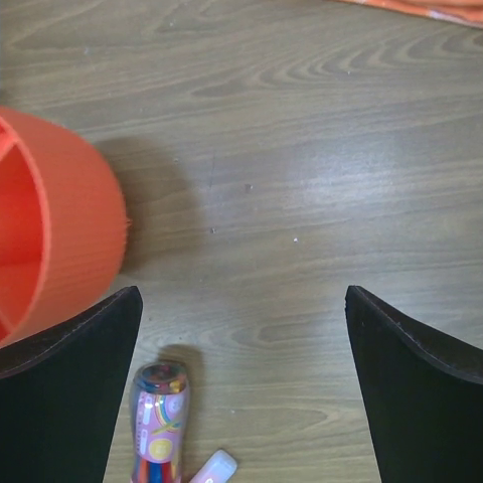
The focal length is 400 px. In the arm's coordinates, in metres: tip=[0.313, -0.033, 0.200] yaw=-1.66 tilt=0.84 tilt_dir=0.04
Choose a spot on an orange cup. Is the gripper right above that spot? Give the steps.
Orange cup: pixel (29, 220)
Where the gripper would land: (281, 258)
Error right in the image: about -0.146 m
Error up in the image: about 0.032 m
Image right, in the arm's axes = (cos(yaw), sin(yaw)) = (cos(-1.66), sin(-1.66)) = (-0.089, -0.996)
Image up, in the arm's axes = (-sin(yaw), cos(yaw)) = (0.996, -0.089)
Move = error right * image right + error up * image up = -0.146 * (-0.089, -0.996) + 0.032 * (0.996, -0.089) = (0.045, 0.143) m
New position = tip + move = (0.313, -0.033) + (0.045, 0.143) = (0.358, 0.110) m
Length of the move = sqrt(0.045^2 + 0.143^2) = 0.150 m
Lined up (within 0.02 m)? 0.150 >= 0.02, so no
